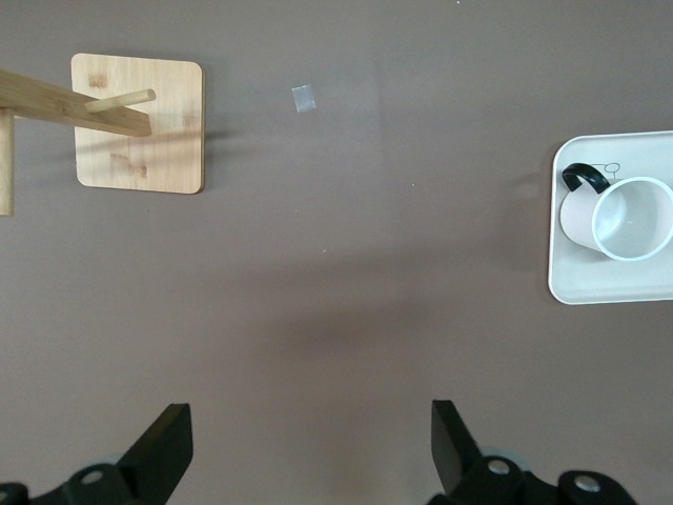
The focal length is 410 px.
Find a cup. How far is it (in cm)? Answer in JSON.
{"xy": [623, 220], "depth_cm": 53.0}
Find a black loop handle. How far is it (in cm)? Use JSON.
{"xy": [578, 170], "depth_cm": 46.3}
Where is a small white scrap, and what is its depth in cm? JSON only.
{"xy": [305, 102], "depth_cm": 50.9}
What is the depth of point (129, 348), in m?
0.57
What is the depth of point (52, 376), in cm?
58.3
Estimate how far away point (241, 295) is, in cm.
55.7
